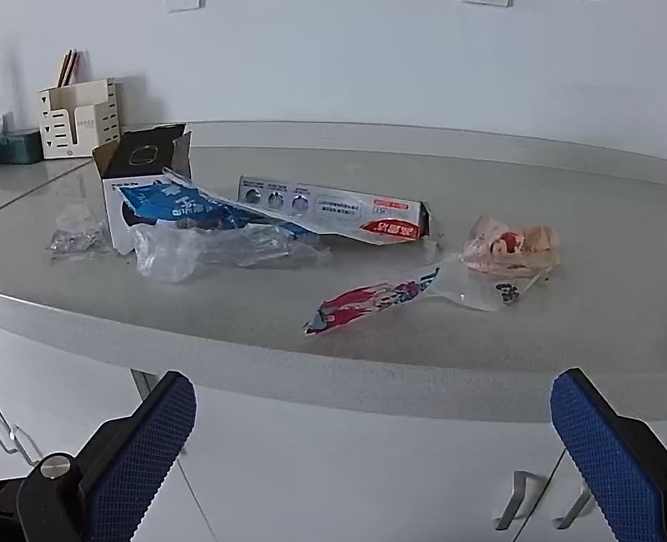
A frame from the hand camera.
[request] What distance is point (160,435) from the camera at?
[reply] Roughly 9.2 centimetres.
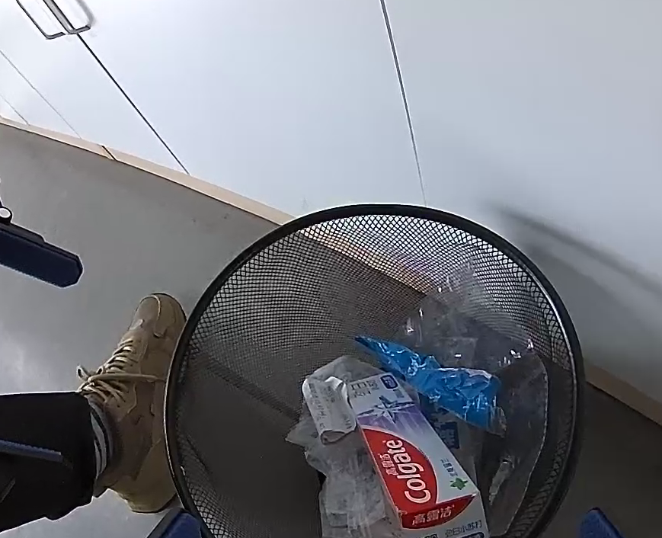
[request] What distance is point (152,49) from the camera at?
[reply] Roughly 27.9 centimetres.
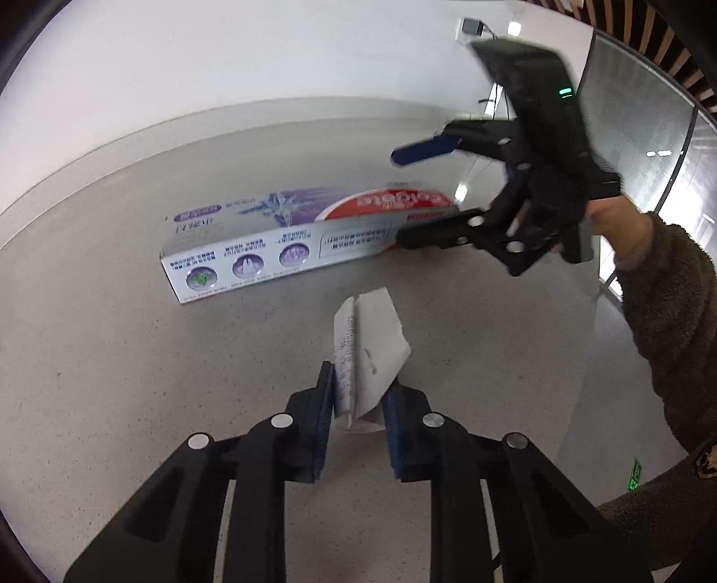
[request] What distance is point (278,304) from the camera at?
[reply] Roughly 16.1 centimetres.
